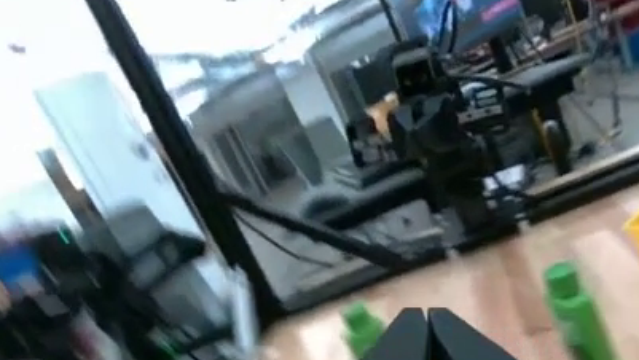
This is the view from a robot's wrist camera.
What left-right shift would put the TCP in line with the short green bottle at pixel (572, 306)? Use centimetres. No need to be exact. right: 12
From where this photo was taken, how far away is the short green bottle at pixel (572, 306)? Use centimetres. No need to be exact. 35
